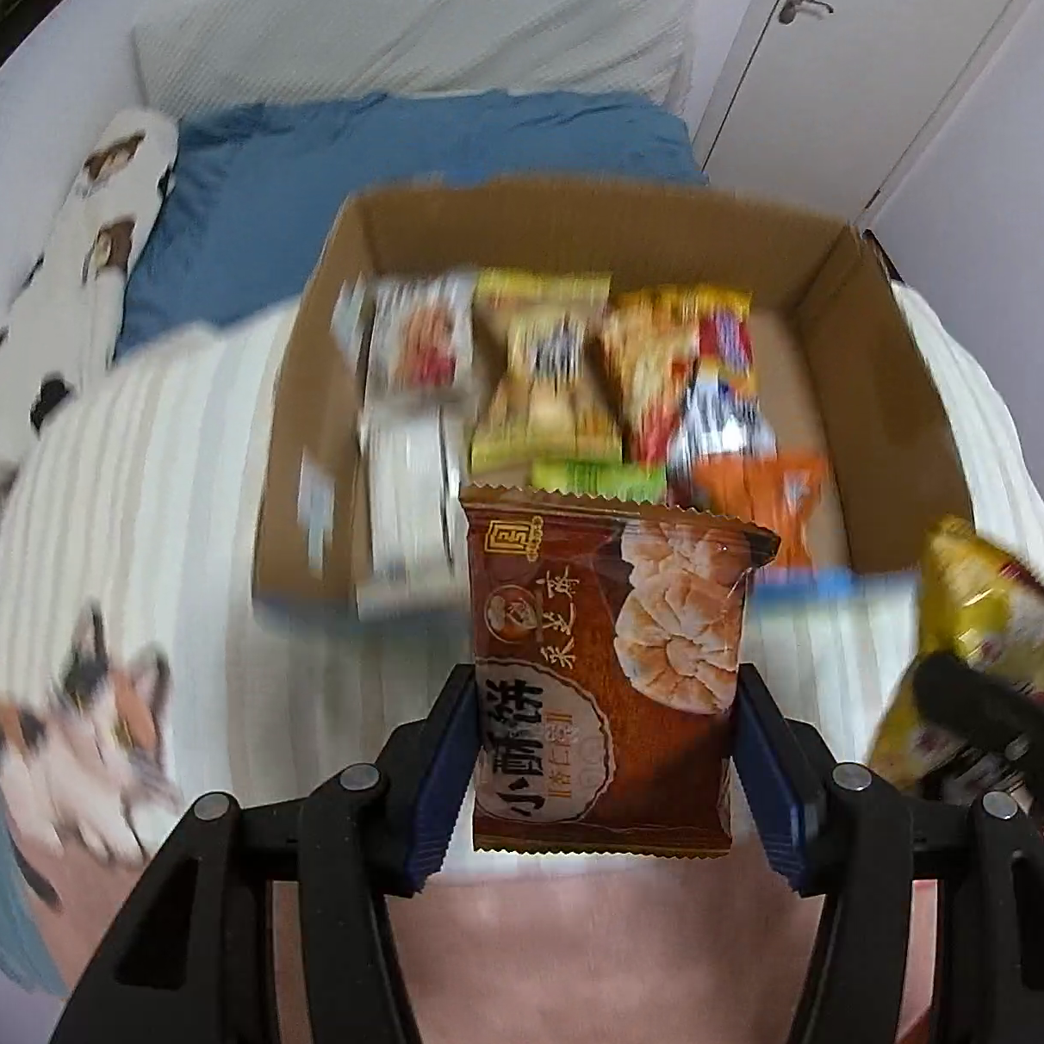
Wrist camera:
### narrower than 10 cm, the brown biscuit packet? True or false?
true

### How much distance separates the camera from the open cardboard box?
32.0 cm

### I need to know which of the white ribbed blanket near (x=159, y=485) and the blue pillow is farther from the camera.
the blue pillow

